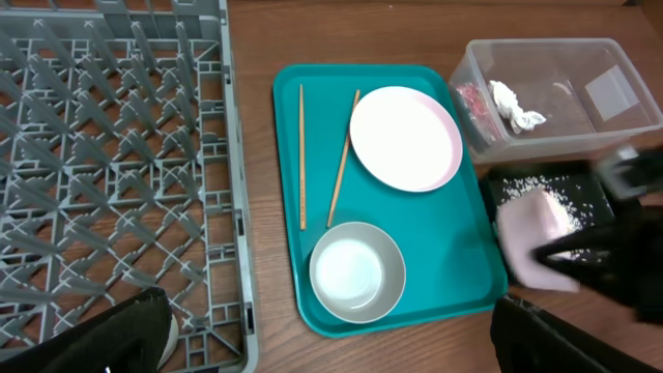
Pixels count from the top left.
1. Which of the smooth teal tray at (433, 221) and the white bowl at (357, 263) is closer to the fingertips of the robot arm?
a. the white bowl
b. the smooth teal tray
a
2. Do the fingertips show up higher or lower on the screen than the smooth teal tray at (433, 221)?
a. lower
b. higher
a
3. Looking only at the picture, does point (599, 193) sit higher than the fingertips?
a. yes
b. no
a
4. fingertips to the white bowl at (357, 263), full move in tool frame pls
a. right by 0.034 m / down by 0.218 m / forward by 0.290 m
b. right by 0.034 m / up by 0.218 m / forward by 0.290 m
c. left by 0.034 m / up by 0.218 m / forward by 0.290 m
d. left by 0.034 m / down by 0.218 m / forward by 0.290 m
a
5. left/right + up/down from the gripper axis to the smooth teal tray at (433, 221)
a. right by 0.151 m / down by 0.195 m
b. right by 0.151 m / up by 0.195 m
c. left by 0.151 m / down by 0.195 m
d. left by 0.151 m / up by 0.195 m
a
